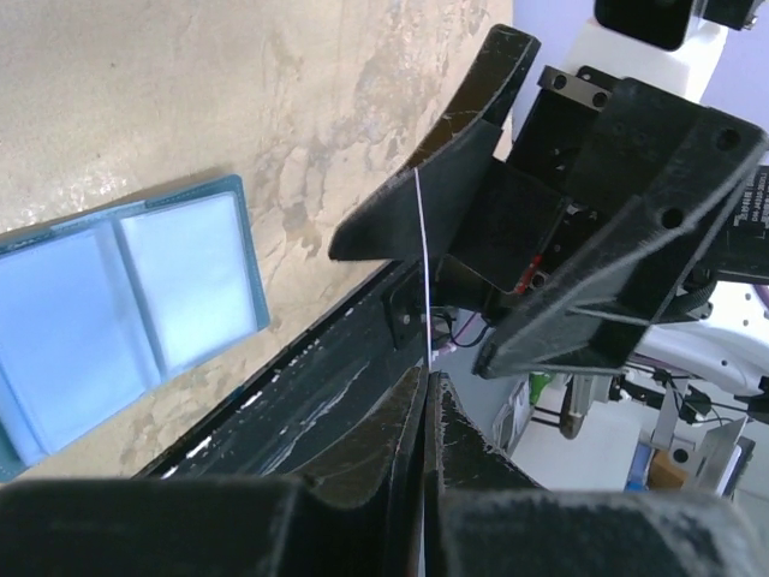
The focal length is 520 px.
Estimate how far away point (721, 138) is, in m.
0.174
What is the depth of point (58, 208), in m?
0.230
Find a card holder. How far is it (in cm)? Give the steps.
Location: (89, 307)
Opposite edges: (67, 223), (126, 406)
Size in pixels = √((126 − 67)² + (406 − 223)²) = 192 px
True size ≈ 9.7 cm
Depth = focal length × true size ÷ size in pixels = 520 × 9.7 ÷ 192 = 26.3 cm
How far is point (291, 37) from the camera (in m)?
0.325
